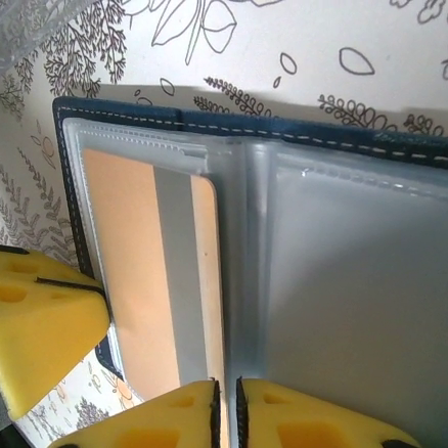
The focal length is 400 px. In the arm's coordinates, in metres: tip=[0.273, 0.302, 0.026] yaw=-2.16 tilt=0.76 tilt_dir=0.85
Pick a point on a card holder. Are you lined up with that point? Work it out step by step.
Card holder: pixel (383, 281)
Going straight down, the gripper lands at: (237, 390)
Gap right in the picture: about 0.030 m
Gap up in the picture: about 0.036 m
Picture right, in the arm's axes = (cos(yaw), sin(yaw)) = (cos(-2.16), sin(-2.16)) = (-0.556, -0.831)
Picture up, in the arm's axes = (-sin(yaw), cos(yaw)) = (0.831, -0.556)
Move = gap right * picture right + gap up * picture up = 0.030 * (-0.556, -0.831) + 0.036 * (0.831, -0.556) = (0.013, -0.045) m
Goal = tip + move = (0.273, 0.302) + (0.013, -0.045) = (0.286, 0.257) m
Distance to move = sqrt(0.013^2 + (-0.045)^2) = 0.047 m
Lined up (within 0.02 m)? 0.047 >= 0.02, so no
